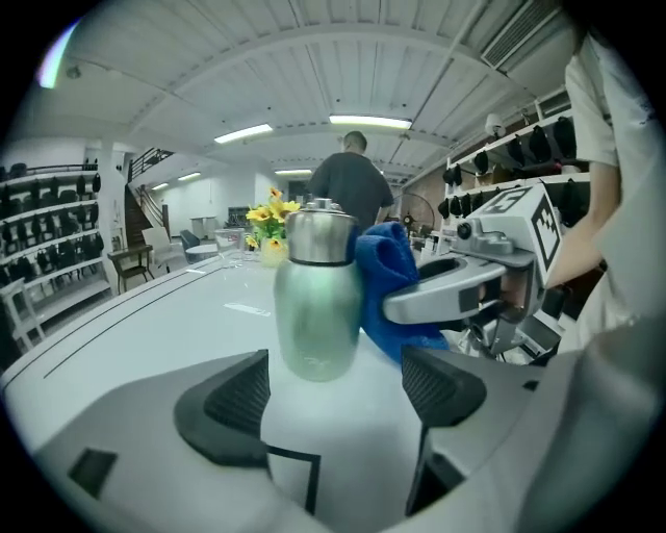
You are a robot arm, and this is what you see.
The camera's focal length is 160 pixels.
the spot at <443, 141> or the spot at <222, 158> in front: the spot at <443, 141>
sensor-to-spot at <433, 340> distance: 11.7 centimeters
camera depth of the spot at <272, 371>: 12.5 centimeters
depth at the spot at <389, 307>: 11.2 centimeters
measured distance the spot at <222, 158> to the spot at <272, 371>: 557.5 centimeters
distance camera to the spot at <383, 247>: 10.2 centimeters
